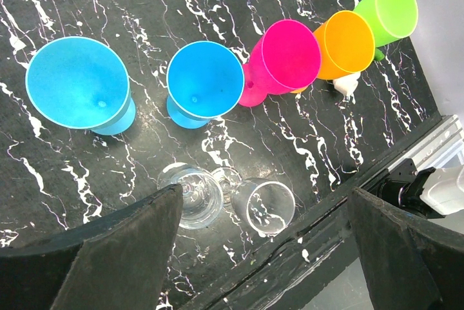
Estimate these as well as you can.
The pink cup appears at a camera distance of 410 millimetres.
For the fingers to line up with the pink cup, the hand should shift 22 millimetres right.
